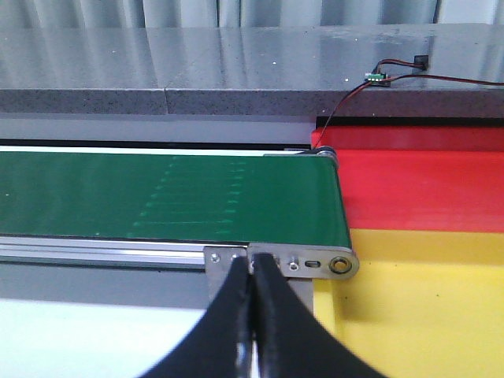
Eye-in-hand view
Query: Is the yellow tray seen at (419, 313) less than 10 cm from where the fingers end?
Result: No.
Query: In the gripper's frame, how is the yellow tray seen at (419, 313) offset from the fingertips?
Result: Right 13.2 cm; down 13.8 cm; forward 15.9 cm.
